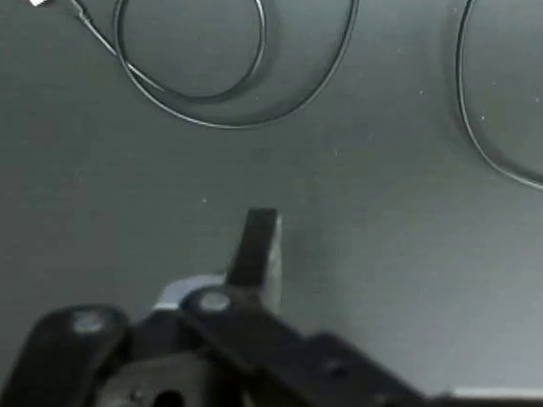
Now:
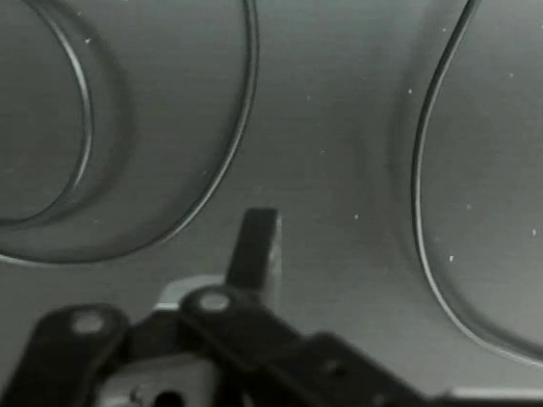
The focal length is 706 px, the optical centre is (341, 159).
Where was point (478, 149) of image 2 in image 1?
[499, 46]
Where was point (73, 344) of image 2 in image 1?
on the gripper
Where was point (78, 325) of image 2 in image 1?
on the gripper
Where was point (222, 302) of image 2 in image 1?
on the gripper
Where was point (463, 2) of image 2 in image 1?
out of view
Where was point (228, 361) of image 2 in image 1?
on the gripper
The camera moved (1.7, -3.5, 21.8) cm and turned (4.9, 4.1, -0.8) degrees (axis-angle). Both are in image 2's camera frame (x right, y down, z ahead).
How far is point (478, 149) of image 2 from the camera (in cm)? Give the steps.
In image 1: (499, 46)
Lens distortion: small
Corrected for the turn = (499, 46) rotated by (-4.9, -4.1, 0.8) degrees = (447, 110)
Parallax in y = 110 - 149 = -39 px
Pixels from centre = 110 - 159 = -49 px
Depth = (focal length * move down - pixels from centre * move ahead) / parallax = (706 * (-3.5) - (-49) * 21.8) / (-39) = (-2471 - (-1068.2)) / (-39) = -1402.8 / (-39) = 36.0 cm
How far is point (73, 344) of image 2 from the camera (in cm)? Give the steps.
In image 1: it moves with the camera, so can't triangulate
Depth by eye: about 10.1 cm
